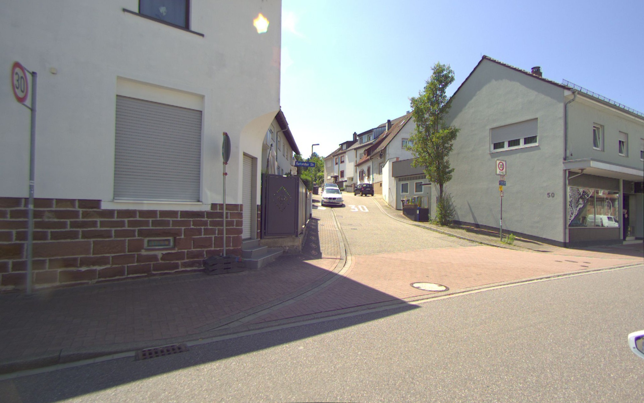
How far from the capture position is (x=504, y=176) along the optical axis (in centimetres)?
1686

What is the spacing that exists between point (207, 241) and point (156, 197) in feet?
4.64

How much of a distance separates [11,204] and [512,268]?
10650 mm

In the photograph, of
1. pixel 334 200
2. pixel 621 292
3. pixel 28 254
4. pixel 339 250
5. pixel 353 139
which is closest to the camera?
pixel 28 254

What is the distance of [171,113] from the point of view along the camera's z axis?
23.9 ft

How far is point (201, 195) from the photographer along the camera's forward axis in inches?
291

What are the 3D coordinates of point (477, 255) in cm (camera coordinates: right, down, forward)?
(478, 155, 1031)

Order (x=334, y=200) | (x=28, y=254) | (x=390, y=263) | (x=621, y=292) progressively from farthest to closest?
(x=334, y=200) > (x=390, y=263) > (x=621, y=292) > (x=28, y=254)

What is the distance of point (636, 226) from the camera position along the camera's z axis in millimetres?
19359

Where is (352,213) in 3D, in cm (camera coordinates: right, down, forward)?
(174, 57, 2045)

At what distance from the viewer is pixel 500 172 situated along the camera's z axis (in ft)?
46.2

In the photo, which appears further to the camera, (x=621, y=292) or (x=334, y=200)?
(x=334, y=200)

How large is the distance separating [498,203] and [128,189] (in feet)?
54.7

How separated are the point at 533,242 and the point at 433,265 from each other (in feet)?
28.2

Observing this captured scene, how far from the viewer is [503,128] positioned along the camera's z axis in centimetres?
1708

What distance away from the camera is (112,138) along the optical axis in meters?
6.59

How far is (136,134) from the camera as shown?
269 inches

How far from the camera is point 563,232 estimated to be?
48.1ft

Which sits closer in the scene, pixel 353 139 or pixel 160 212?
pixel 160 212

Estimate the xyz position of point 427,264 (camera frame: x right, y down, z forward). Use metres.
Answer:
(2.73, 1.55, 8.80)

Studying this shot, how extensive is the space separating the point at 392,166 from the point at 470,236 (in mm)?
13494

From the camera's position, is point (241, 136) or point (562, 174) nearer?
point (241, 136)

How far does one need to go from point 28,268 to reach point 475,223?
18.5 metres
